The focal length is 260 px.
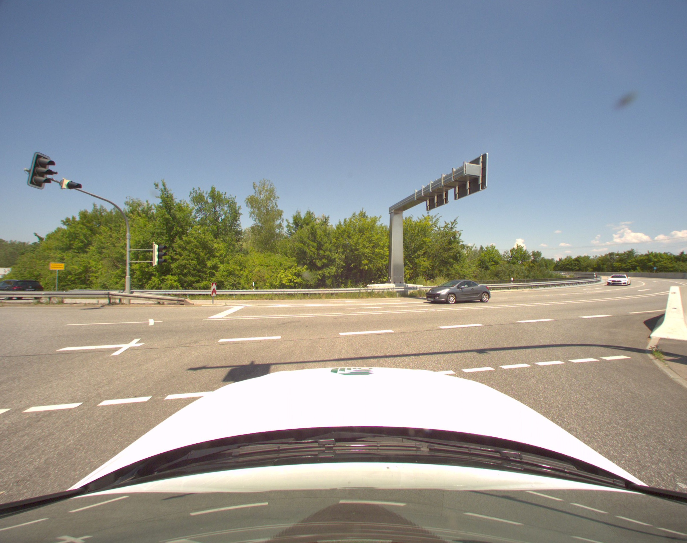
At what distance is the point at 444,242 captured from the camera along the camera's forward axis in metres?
28.0

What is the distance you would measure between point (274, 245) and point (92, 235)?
21.3m

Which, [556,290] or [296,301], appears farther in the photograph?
[556,290]

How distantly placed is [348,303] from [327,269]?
23.0 ft

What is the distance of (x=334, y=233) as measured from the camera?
23.7m

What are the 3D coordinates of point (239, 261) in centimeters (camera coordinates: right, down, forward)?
(-1039, -83, 2449)

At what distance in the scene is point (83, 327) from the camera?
26.6 feet

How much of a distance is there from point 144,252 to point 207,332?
68.6ft

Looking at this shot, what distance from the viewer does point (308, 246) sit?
22.4m

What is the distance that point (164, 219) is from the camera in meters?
22.5

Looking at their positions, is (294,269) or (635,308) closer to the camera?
(635,308)

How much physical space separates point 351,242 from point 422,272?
37.2 ft

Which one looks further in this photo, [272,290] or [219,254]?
[219,254]

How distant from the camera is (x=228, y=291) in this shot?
66.6 ft

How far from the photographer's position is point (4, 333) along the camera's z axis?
7.13 meters

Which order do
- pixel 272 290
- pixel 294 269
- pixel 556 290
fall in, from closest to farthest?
pixel 272 290 → pixel 294 269 → pixel 556 290

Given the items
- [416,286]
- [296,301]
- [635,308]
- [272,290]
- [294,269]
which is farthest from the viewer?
[416,286]

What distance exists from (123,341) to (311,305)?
885 cm

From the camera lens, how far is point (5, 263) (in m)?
53.4

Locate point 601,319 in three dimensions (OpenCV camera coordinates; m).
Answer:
(8.42, 1.61, 8.54)

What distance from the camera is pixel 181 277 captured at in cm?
2105

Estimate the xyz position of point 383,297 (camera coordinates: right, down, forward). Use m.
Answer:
(2.85, 2.18, 20.90)

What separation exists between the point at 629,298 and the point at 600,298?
1678 millimetres
